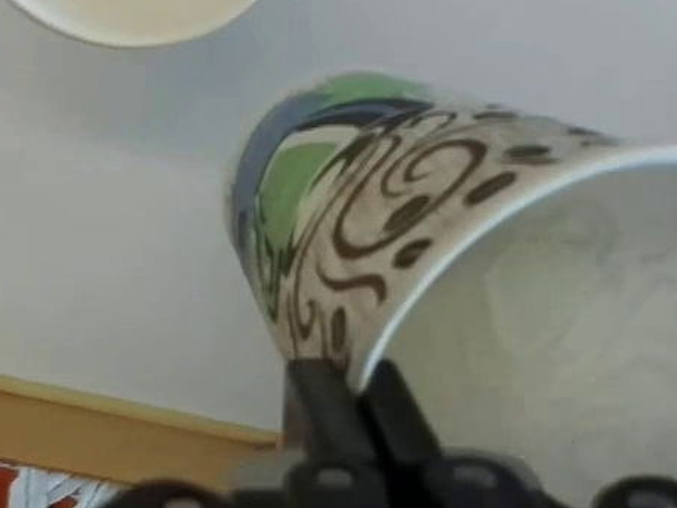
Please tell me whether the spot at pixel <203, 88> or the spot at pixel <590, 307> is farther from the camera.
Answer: spot at pixel <203, 88>
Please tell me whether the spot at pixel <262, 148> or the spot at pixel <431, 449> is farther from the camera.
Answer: spot at pixel <262, 148>
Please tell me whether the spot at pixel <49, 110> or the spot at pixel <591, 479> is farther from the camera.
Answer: spot at pixel <49, 110>
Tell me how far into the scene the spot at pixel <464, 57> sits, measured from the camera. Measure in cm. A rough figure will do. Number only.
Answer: 42
